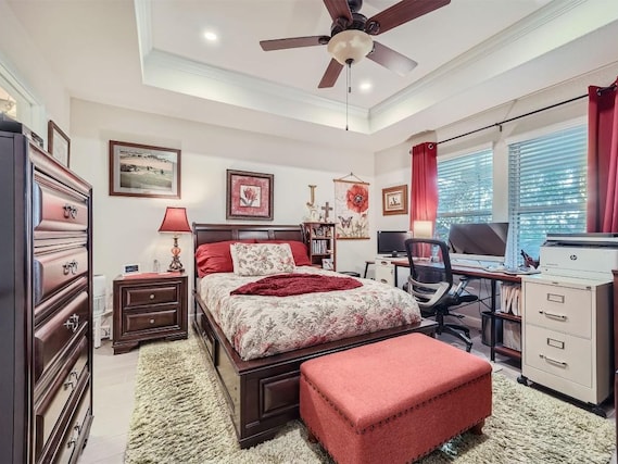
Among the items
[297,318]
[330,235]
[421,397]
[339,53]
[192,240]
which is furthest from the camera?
[330,235]

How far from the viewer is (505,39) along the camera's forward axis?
8.28ft

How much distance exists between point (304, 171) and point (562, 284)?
3.31 metres

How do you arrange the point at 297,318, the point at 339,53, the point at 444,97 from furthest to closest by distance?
the point at 444,97 → the point at 339,53 → the point at 297,318

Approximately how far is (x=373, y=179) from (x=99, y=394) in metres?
4.52

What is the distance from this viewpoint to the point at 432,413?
4.51ft

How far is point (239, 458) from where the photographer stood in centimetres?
151

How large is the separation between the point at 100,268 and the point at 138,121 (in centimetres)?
174

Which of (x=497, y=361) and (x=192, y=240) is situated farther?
(x=192, y=240)

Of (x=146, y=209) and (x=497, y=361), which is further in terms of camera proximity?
(x=146, y=209)

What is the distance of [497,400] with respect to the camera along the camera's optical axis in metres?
1.99

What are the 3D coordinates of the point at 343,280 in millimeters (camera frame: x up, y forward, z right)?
(-431, 2554, 307)

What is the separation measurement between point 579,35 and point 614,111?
2.41 ft

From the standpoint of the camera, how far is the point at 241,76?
3.27m

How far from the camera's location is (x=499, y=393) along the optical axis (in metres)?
2.08

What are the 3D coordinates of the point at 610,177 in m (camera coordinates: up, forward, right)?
(0.44, 2.33, 2.45)

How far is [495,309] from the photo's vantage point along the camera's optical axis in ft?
8.79

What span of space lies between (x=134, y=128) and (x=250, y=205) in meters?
1.60

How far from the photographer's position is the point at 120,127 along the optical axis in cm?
333

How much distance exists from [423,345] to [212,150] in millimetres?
3320

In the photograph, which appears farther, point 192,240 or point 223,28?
point 192,240

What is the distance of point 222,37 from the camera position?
2602 millimetres

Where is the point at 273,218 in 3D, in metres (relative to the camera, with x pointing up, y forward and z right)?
(0.19, 4.19, -0.51)
